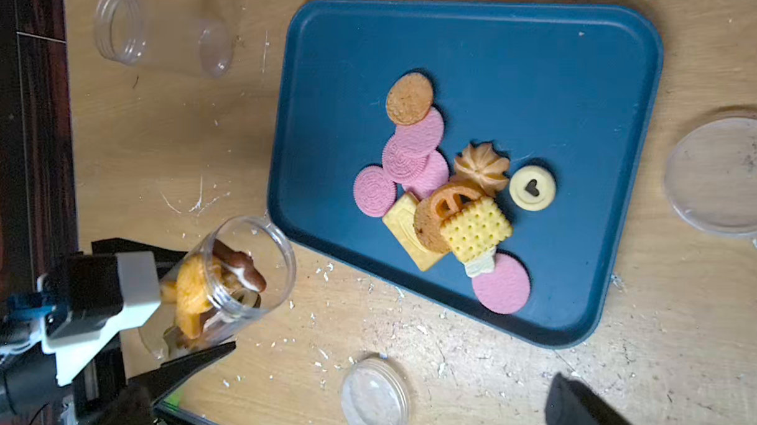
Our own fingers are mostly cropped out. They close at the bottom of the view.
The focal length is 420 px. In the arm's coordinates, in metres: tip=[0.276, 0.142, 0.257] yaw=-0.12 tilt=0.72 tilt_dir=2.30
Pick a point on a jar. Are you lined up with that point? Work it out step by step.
Jar: pixel (222, 286)
Spot straight below the gripper: (538, 241)
Gap right in the picture ≈ -0.157 m
Gap up in the picture ≈ -0.020 m
Picture right, in the arm's axes = (cos(yaw), sin(yaw)) = (cos(-0.12), sin(-0.12)) = (0.993, -0.120)
Picture up, in the arm's axes = (-sin(yaw), cos(yaw)) = (0.120, 0.993)
Move = gap right × picture right + gap up × picture up = -0.157 × (0.993, -0.120) + (-0.020) × (0.120, 0.993) = (-0.158, -0.001) m
New position = tip + move = (0.276, 0.142) + (-0.158, -0.001) = (0.118, 0.141) m
Length of the move = √((-0.158)² + (-0.001)²) = 0.158 m
Lined up (within 0.02 m)? 0.158 ≥ 0.02, so no
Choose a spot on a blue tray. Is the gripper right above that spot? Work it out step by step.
Blue tray: pixel (516, 71)
Spot straight below the gripper: (538, 241)
Gap right in the picture ≈ -0.015 m
Gap up in the picture ≈ 0.115 m
Picture right, in the arm's axes = (cos(yaw), sin(yaw)) = (cos(-0.12), sin(-0.12)) = (0.993, -0.120)
Picture up, in the arm's axes = (-sin(yaw), cos(yaw)) = (0.120, 0.993)
Move = gap right × picture right + gap up × picture up = -0.015 × (0.993, -0.120) + 0.115 × (0.120, 0.993) = (-0.001, 0.116) m
New position = tip + move = (0.276, 0.142) + (-0.001, 0.116) = (0.275, 0.258) m
Length of the move = √((-0.001)² + 0.116²) = 0.116 m
Lined up (within 0.02 m)? 0.116 ≥ 0.02, so no
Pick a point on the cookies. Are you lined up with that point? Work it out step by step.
Cookies: pixel (446, 193)
Spot straight below the gripper: (538, 241)
Gap right in the picture ≈ -0.060 m
Gap up in the picture ≈ 0.031 m
Picture right, in the arm's axes = (cos(yaw), sin(yaw)) = (cos(-0.12), sin(-0.12)) = (0.993, -0.120)
Picture up, in the arm's axes = (-sin(yaw), cos(yaw)) = (0.120, 0.993)
Move = gap right × picture right + gap up × picture up = -0.060 × (0.993, -0.120) + 0.031 × (0.120, 0.993) = (-0.056, 0.038) m
New position = tip + move = (0.276, 0.142) + (-0.056, 0.038) = (0.220, 0.180) m
Length of the move = √((-0.056)² + 0.038²) = 0.068 m
Lined up (within 0.02 m)? 0.068 ≥ 0.02, so no
